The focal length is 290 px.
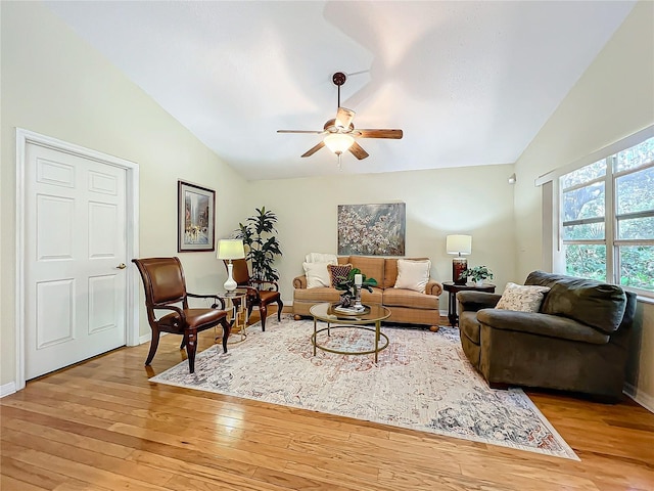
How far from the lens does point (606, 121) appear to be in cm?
250

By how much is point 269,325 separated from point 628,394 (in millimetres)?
3665

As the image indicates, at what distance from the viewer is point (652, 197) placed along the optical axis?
2.16 meters

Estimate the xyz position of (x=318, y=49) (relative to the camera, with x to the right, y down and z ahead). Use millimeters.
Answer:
(-79, -1786, 2645)

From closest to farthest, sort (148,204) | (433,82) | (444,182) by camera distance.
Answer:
(433,82)
(148,204)
(444,182)

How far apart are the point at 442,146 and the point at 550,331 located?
2.84 meters

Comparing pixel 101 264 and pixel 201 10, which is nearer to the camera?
pixel 201 10

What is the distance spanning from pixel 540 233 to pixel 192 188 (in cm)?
472

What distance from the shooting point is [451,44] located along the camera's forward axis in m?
2.54

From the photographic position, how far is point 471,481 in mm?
1431

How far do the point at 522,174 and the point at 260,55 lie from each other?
3.83 meters

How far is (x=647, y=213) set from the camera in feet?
7.24

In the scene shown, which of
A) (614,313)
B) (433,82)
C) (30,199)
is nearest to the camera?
(614,313)

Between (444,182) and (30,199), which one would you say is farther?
(444,182)

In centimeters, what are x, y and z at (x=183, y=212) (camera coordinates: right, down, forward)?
(-198, -46, 400)

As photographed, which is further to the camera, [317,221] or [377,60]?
[317,221]

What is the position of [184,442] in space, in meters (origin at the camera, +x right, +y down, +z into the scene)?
(-0.84, 1.16, 1.70)

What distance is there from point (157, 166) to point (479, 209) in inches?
184

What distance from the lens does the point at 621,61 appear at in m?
2.30

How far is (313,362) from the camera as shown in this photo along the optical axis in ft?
9.25

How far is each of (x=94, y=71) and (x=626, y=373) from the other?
545 centimetres

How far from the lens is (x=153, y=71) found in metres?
3.06

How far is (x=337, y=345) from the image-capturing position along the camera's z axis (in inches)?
128
